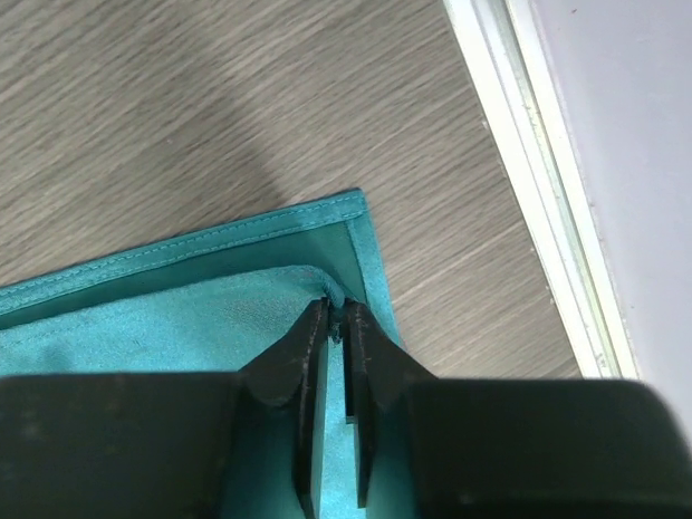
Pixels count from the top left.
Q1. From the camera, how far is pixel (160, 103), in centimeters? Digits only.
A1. 13.0

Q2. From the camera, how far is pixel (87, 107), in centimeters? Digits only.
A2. 12.7

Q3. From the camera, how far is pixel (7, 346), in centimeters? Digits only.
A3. 14.6

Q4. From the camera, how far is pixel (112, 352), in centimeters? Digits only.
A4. 15.5

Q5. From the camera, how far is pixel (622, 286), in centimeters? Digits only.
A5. 24.9

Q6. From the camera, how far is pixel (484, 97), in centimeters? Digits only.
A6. 15.2

